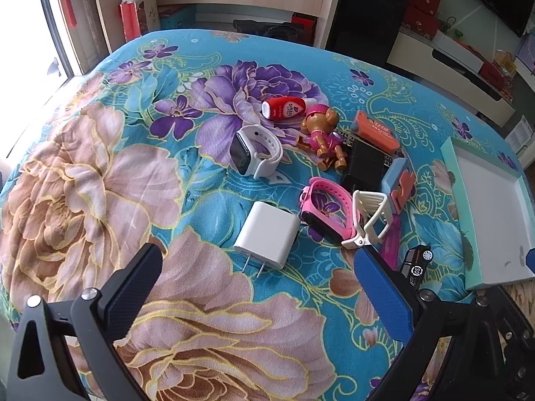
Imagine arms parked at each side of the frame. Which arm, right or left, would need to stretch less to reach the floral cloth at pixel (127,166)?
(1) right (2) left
(2)

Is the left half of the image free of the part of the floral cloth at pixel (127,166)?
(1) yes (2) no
(2)

